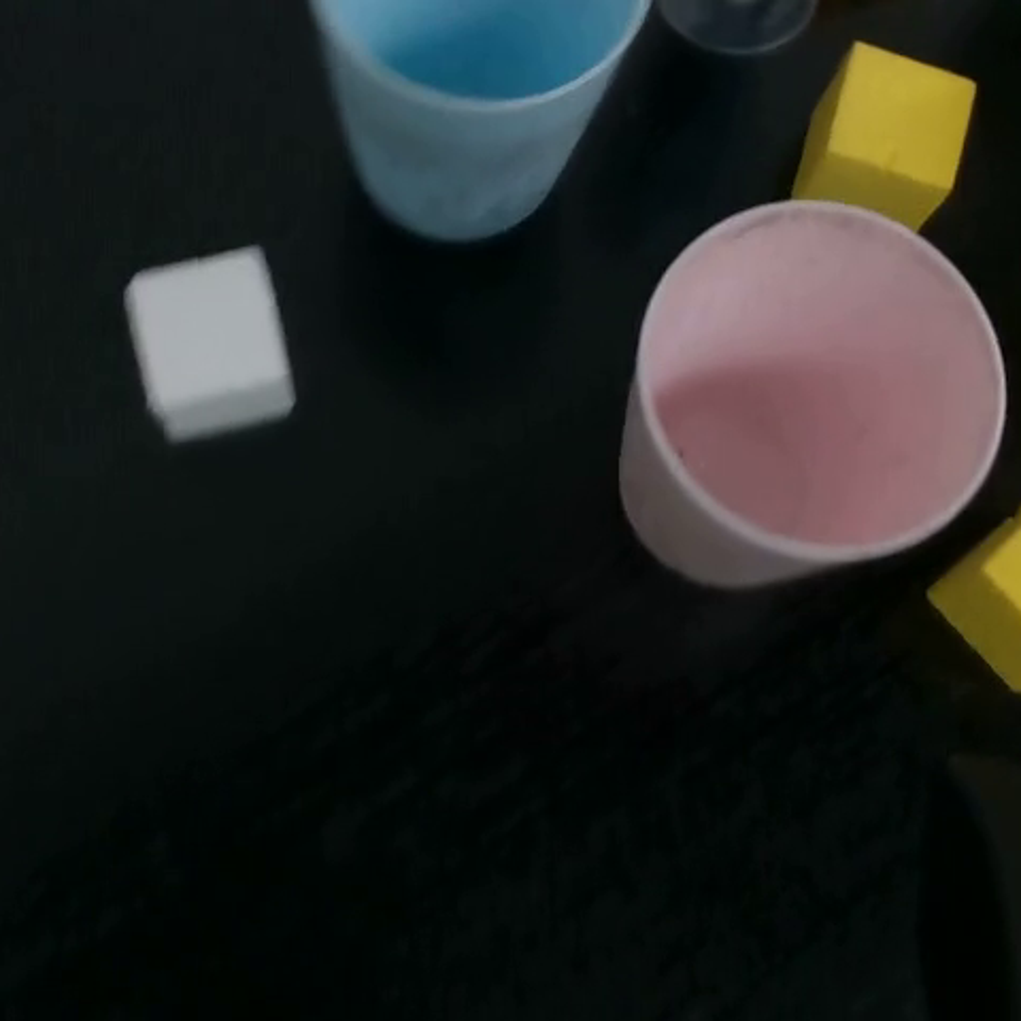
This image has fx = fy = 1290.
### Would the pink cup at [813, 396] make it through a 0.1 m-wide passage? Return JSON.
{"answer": true}

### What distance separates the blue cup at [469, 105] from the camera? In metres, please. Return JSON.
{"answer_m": 0.293}

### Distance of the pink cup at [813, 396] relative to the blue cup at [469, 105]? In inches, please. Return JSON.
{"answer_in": 5.2}

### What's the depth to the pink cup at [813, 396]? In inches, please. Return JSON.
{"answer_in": 14.5}

